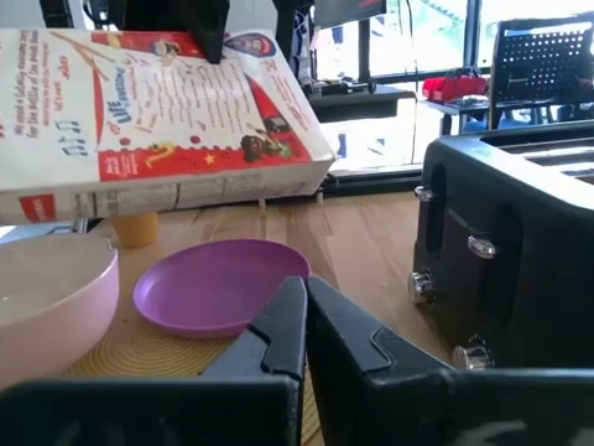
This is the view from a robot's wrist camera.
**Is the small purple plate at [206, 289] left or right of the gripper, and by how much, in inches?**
left by 3.2

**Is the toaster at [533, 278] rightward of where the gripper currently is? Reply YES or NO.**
YES

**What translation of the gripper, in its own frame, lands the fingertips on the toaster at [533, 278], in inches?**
right by 5.5, then down by 2.0, then forward by 4.1

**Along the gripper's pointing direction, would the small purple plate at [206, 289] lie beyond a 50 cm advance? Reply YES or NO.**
NO

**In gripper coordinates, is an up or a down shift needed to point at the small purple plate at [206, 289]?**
down

